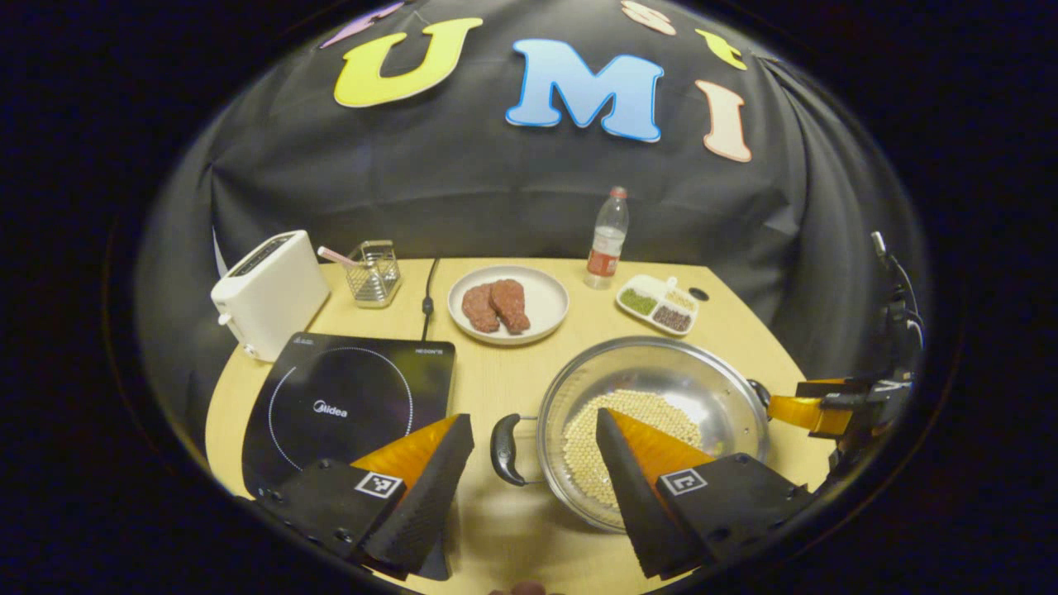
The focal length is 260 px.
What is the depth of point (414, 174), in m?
0.438
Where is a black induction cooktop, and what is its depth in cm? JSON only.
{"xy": [354, 389], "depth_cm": 23.7}
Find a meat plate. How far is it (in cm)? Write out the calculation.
Pixel: (545, 292)
Opposite edges: (448, 305), (568, 305)
Size in the image = 568 − 448 = 120 px
Actual size ≈ 20.2 cm
Distance = focal length × actual size ÷ size in the image = 260 × 20.2 ÷ 120 = 43.8 cm
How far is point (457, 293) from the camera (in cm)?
45.0
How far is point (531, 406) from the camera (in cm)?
30.0
